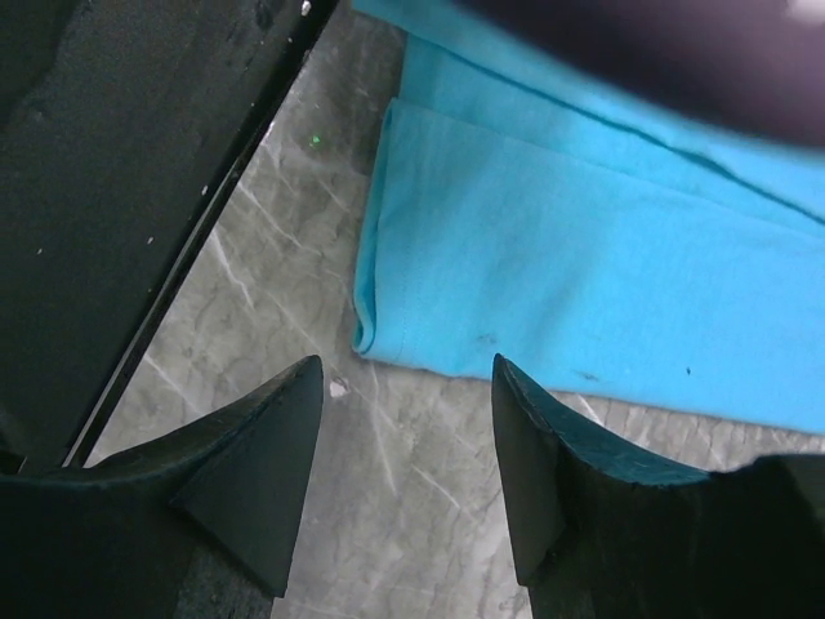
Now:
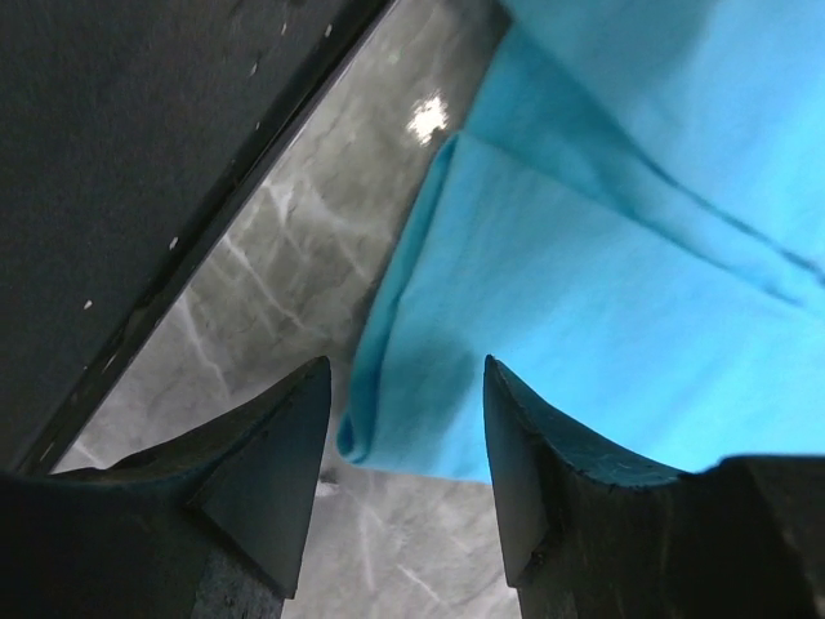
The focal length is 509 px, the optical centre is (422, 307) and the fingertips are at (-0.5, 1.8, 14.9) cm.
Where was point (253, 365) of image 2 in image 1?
[268, 281]
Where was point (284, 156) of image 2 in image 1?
[272, 123]
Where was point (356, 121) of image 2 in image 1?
[317, 95]
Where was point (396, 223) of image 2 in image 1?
[356, 161]
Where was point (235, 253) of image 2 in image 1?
[246, 194]
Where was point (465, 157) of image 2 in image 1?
[401, 115]
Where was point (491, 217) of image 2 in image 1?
[430, 154]
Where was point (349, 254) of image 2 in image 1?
[327, 187]
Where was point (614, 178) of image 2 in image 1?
[513, 115]
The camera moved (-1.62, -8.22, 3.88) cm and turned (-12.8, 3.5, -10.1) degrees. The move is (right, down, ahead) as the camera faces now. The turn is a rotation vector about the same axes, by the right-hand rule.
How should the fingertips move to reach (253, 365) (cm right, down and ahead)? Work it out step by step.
Match in image 1: (268, 281)
Lens distortion: small
With the camera's turn undone = (268, 281) rotated by (12.8, -3.5, 10.1) degrees = (244, 131)
Shift in y = 131 - 365 = -234 px
Pixels from centre = 131 - 307 = -176 px
Depth = (focal length * move down - pixels from centre * move ahead) / shift = (509 * (-8.22) - (-176) * 3.88) / (-234) = (-4183.98 - (-682.88)) / (-234) = -3501.1 / (-234) = 15.0 cm
Right of the camera = (x - centre x) * depth / focal length = (253 - 422) * 15.0 / 509 = -5.0 cm
Down from the camera = (y - centre y) * depth / focal length = (365 - 307) * 15.0 / 509 = 1.7 cm
Offset = (right, down, depth) - fingertips = (-5.0, 1.7, 15.0) - (-0.5, 1.8, 14.9) = (-4.5, -0.1, 0.1) cm
If I closed now, would that point be between the fingertips? maybe
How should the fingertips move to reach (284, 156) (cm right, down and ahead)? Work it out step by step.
Match in image 1: (272, 123)
Lens distortion: small
With the camera's turn undone = (272, 123) rotated by (12.8, -3.5, 10.1) degrees = (267, -56)
Shift in y = -56 - 156 = -212 px
Pixels from centre = -56 - 307 = -363 px
Depth = (focal length * move down - pixels from centre * move ahead) / shift = (509 * (-8.22) - (-363) * 3.88) / (-212) = (-4183.98 - (-1408.44)) / (-212) = -2775.54 / (-212) = 13.1 cm
Right of the camera = (x - centre x) * depth / focal length = (284 - 422) * 13.1 / 509 = -3.6 cm
Down from the camera = (y - centre y) * depth / focal length = (156 - 307) * 13.1 / 509 = -3.9 cm
Offset = (right, down, depth) - fingertips = (-3.6, -3.9, 13.1) - (-0.5, 1.8, 14.9) = (-3.1, -5.7, -1.8) cm
If I closed now, would that point be between the fingertips? no
